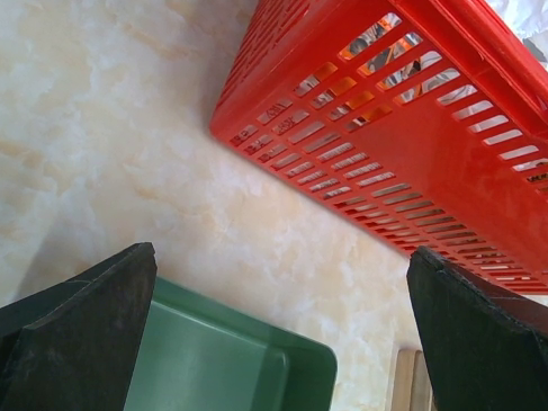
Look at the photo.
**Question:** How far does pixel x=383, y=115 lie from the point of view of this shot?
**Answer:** Roughly 275 mm.

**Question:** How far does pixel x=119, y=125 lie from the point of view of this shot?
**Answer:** Roughly 333 mm.

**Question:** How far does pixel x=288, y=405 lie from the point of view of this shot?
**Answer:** Roughly 343 mm.

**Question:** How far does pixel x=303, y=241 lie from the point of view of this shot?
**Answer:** Roughly 410 mm.

